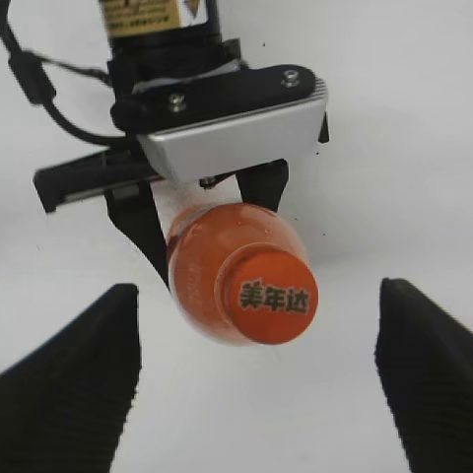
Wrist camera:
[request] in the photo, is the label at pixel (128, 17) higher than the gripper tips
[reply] Yes.
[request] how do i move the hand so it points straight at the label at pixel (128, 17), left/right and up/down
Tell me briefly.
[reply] Just 5.6 cm left and 6.5 cm up.
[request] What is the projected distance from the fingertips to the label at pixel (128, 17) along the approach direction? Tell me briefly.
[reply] 13.5 cm.
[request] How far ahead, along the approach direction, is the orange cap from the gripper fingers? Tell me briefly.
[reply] 2.3 cm forward.
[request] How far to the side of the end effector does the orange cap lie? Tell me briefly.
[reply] Just about 0.3 cm right.
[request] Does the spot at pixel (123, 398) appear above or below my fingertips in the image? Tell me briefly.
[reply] In the image, the spot at pixel (123, 398) is below the fingertips.
